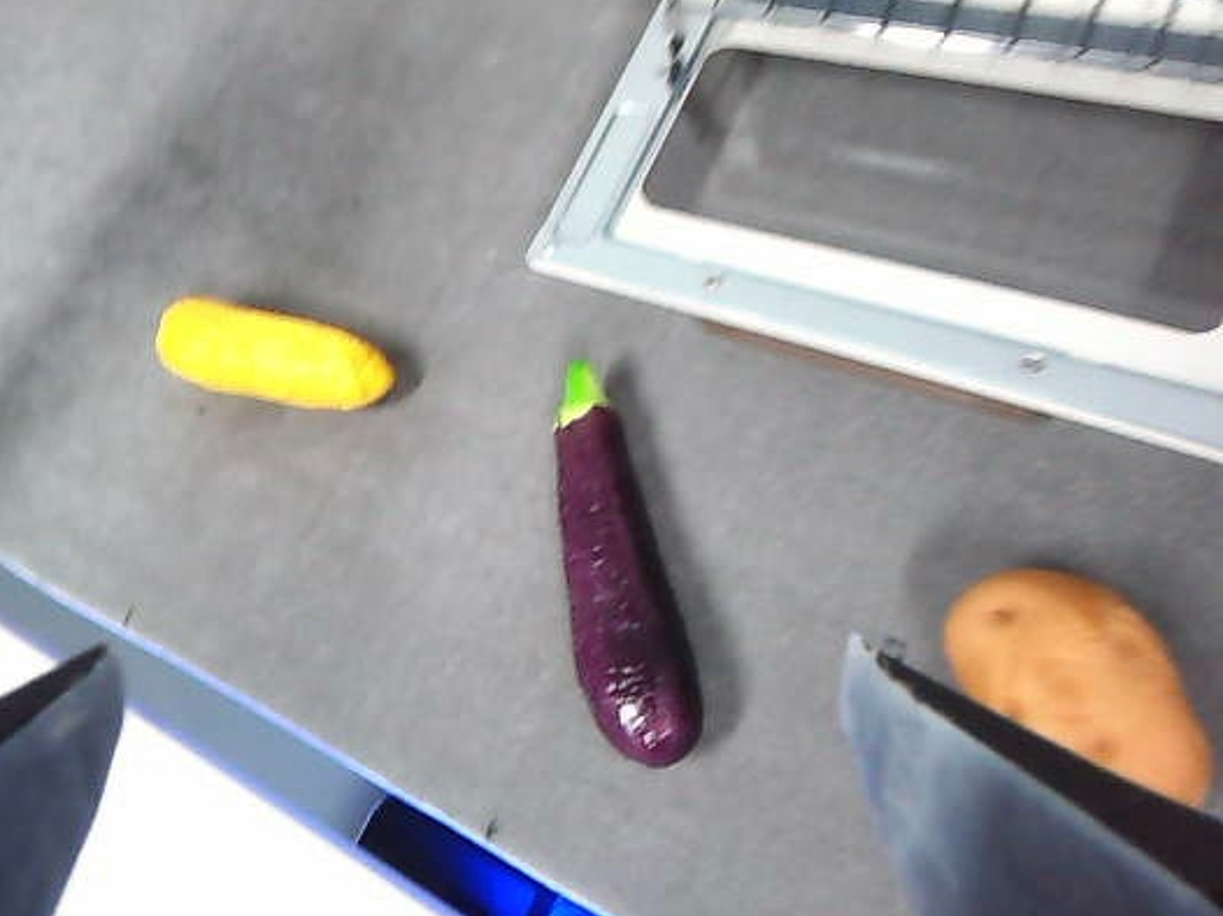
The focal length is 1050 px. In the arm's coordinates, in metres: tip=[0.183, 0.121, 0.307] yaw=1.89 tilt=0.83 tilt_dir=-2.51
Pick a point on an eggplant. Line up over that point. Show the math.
Eggplant: pixel (631, 652)
Where the gripper would land: (738, 839)
Offset right in the image ≈ -0.030 m
Offset up in the image ≈ 0.063 m
Image right, in the arm's axes = (cos(yaw), sin(yaw)) = (cos(1.89), sin(1.89)) = (-0.314, 0.949)
Image up, in the arm's axes = (-sin(yaw), cos(yaw)) = (-0.949, -0.314)
Move = offset right × image right + offset up × image up = -0.030 × (-0.314, 0.949) + 0.063 × (-0.949, -0.314) = (-0.050, -0.048) m
Target = tip + move = (0.183, 0.121) + (-0.050, -0.048) = (0.133, 0.073) m
Distance to move = √((-0.050)² + (-0.048)²) = 0.069 m
Lined up already (within 0.02 m)? 0.069 ≥ 0.02, so no
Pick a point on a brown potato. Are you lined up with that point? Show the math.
Brown potato: pixel (1049, 647)
Where the gripper would land: (738, 839)
Offset right in the image ≈ 0.106 m
Offset up in the image ≈ 0.052 m
Image right, in the arm's axes = (cos(yaw), sin(yaw)) = (cos(1.89), sin(1.89)) = (-0.314, 0.949)
Image up, in the arm's axes = (-sin(yaw), cos(yaw)) = (-0.949, -0.314)
Move = offset right × image right + offset up × image up = 0.106 × (-0.314, 0.949) + 0.052 × (-0.949, -0.314) = (-0.083, 0.084) m
Target = tip + move = (0.183, 0.121) + (-0.083, 0.084) = (0.100, 0.205) m
Distance to move = √((-0.083)² + 0.084²) = 0.118 m
Lined up (within 0.02 m)? 0.118 ≥ 0.02, so no
